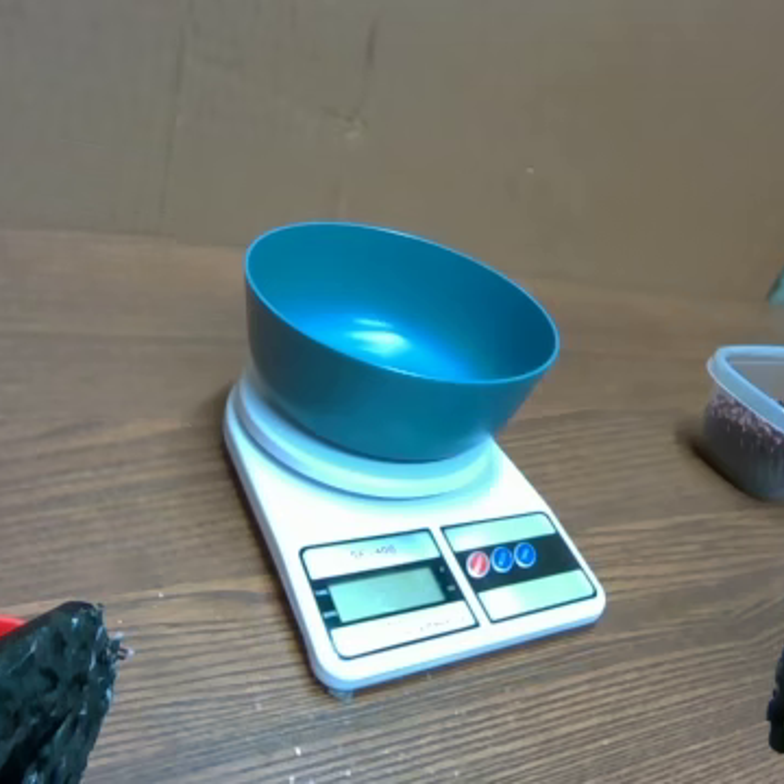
The remaining forward travel before the fingers are even with the scale at [434, 569] is 186 mm.
Along the tool axis, the display at [395, 591] sits beyond the tool tip by 168 mm.
The approach-axis offset between the TCP and the round blue bowl at [399, 338] is 345 mm.
